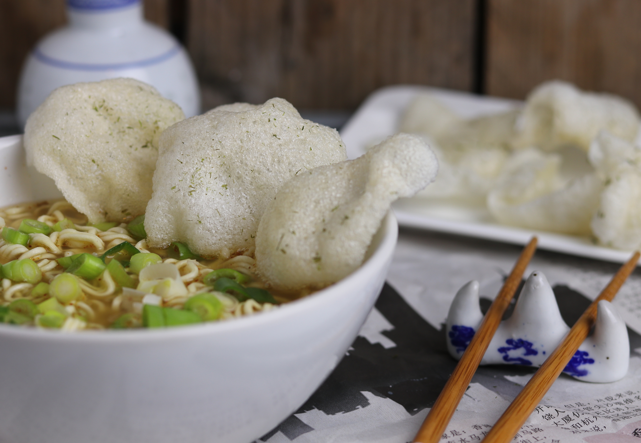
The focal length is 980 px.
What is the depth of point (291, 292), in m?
0.317
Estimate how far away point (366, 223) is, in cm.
29.9
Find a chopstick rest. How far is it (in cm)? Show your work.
Pixel: (542, 333)
Opposite edges: (448, 314), (629, 351)
Apparent span = √((629 − 448)² + (351 − 314)²) = 185 px
Actual span ≈ 6.6 cm
Depth = focal length × actual span ÷ apparent span = 980 × 6.6 ÷ 185 = 35.0 cm
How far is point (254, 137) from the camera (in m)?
0.328
